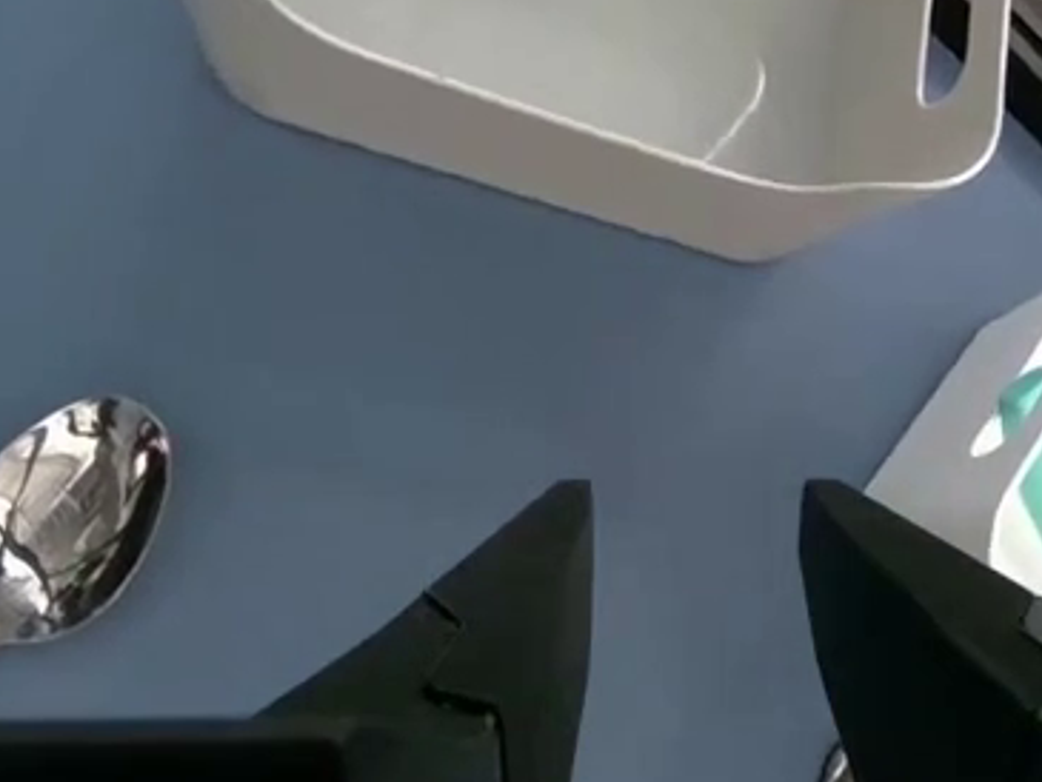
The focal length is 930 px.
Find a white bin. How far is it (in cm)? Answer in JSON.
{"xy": [620, 35], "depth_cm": 28.2}
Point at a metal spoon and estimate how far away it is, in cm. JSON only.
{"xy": [69, 495], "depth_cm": 19.7}
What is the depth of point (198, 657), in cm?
21.4
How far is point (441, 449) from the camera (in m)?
0.243
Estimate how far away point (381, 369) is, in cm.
24.2
